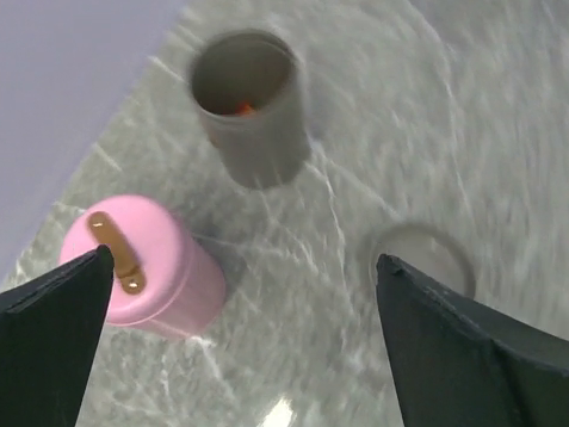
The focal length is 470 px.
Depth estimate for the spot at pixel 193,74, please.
17.6 inches
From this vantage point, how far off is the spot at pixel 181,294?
15.2 inches
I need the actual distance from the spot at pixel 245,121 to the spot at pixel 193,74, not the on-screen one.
3.2 inches
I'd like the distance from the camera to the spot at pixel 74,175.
23.3 inches
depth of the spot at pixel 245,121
16.4 inches
